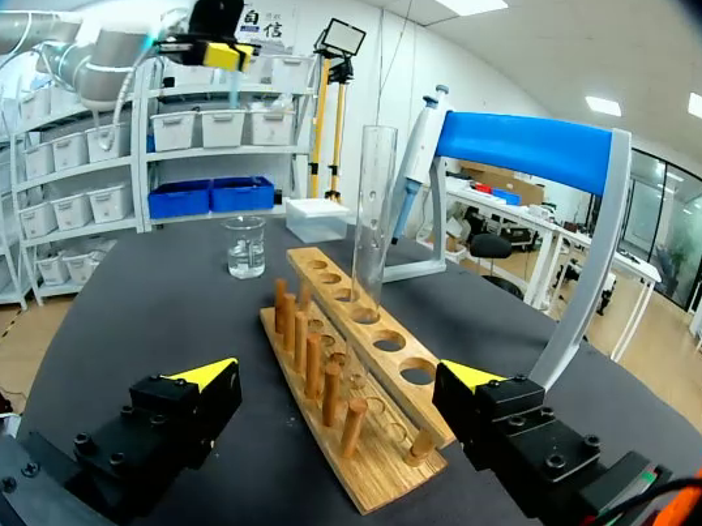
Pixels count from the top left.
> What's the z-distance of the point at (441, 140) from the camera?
The camera is separated from the point at (441, 140) by 327 millimeters.
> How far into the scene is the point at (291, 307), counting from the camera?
In this image, the depth of the point at (291, 307) is roughly 230 millimeters.
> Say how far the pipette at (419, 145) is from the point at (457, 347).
The actual distance between the pipette at (419, 145) and the point at (457, 347) is close to 250 millimeters.
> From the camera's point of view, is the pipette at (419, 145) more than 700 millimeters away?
no
